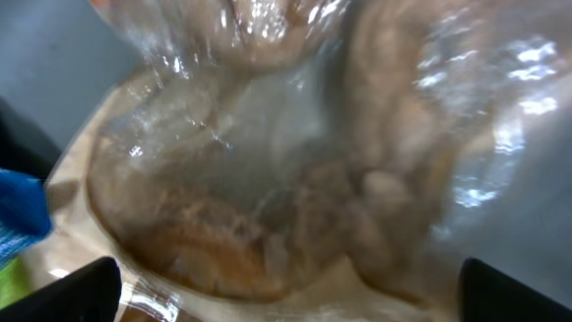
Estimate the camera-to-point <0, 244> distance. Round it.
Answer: Around 0.11 m.
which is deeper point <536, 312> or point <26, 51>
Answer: Looks like point <26, 51>.
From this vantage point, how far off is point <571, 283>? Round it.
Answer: The camera is 0.12 m from point <571, 283>.
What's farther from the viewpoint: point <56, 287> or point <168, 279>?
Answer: Point <168, 279> is more distant.
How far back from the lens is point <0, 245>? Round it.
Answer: That's 0.11 m.
